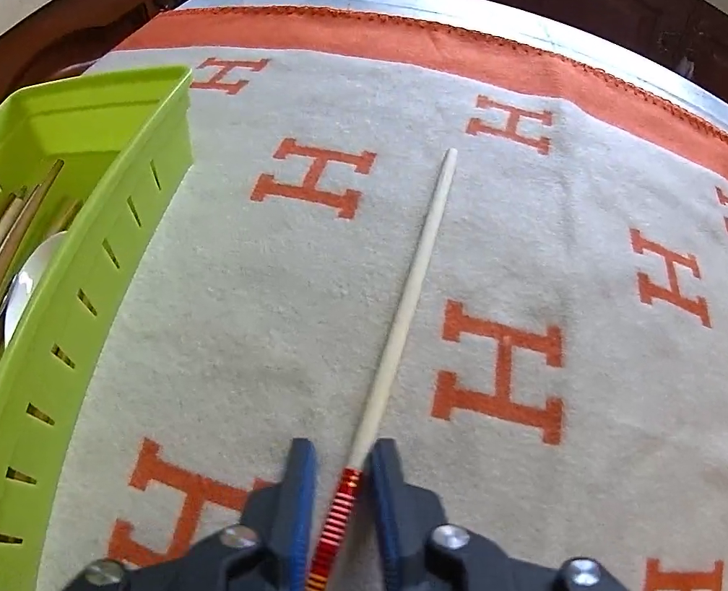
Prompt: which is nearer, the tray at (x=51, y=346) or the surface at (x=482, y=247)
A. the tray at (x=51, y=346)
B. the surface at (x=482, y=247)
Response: A

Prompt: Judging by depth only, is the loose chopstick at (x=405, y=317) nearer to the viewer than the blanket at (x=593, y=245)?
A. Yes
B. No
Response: A

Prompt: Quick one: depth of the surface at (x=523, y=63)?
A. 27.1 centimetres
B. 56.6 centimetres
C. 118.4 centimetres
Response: A

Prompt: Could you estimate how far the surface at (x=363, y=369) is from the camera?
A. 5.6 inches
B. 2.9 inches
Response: A

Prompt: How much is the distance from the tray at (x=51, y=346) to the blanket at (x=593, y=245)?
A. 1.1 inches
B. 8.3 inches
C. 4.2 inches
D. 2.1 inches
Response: B

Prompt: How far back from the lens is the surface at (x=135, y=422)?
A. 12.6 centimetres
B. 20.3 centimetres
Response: A

